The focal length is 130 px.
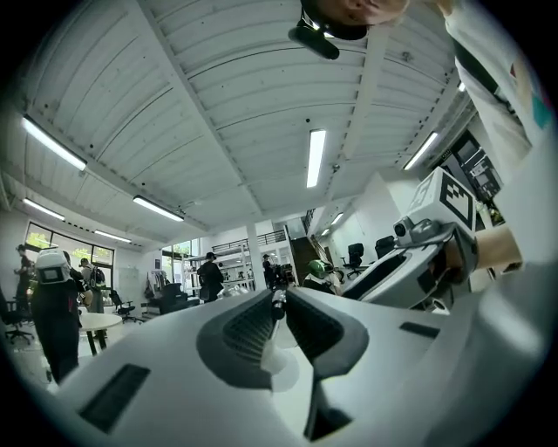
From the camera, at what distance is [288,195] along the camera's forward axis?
3.51m

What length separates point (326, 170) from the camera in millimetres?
2842

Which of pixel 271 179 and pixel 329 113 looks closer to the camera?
pixel 329 113

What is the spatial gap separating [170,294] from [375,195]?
4990 millimetres

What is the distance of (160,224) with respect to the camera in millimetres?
3037

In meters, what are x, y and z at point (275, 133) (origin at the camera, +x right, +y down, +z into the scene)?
(-0.043, -1.357, 1.737)

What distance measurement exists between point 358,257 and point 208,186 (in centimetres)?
501.4

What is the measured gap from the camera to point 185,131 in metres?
1.30

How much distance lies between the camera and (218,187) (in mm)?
2552

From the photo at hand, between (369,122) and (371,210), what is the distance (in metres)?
2.81

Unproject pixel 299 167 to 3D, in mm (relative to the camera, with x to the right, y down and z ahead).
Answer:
(424, -1169, 2565)

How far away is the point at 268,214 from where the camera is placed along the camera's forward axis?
400.1 cm

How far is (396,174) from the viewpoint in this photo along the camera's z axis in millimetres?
2878

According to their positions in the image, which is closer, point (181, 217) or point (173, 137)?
point (173, 137)

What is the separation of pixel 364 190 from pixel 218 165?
4.23 m

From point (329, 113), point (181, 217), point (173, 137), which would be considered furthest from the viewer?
point (181, 217)

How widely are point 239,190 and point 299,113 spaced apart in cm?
194.9

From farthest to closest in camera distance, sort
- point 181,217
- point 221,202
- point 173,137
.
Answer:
point 221,202 → point 181,217 → point 173,137

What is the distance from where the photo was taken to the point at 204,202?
2.92 m

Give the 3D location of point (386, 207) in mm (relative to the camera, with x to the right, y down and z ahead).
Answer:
(2963, -457, 3015)

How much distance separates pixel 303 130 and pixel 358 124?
88.2cm

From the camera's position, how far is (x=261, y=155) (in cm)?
210.0

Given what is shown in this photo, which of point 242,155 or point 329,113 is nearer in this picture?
point 329,113
